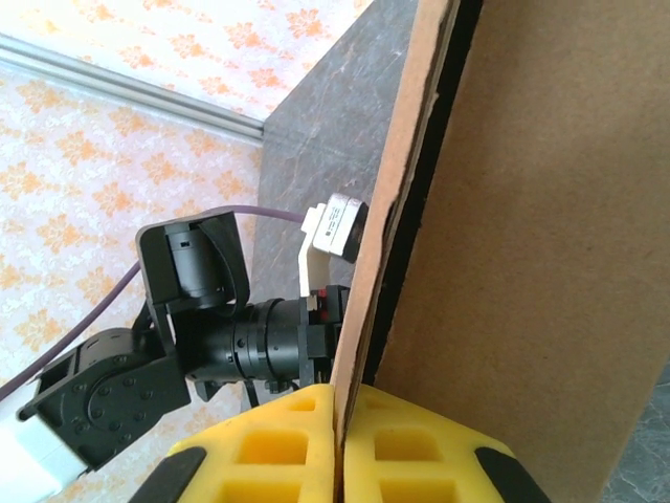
Work out how far pixel 151,202 is from the camera's viewpoint. Measure in millimeters. Answer: 691
Is the distance from the camera to pixel 353,427 greater than the distance to pixel 220,182? Return a boolean. Answer: False
Can you tell how far pixel 440,195 is from the camera in millimeters? Answer: 113
What's the distance from my viewpoint to pixel 235,466 in millimeters? Answer: 60
Quick one: depth of pixel 293,306 in millimeters? Answer: 283
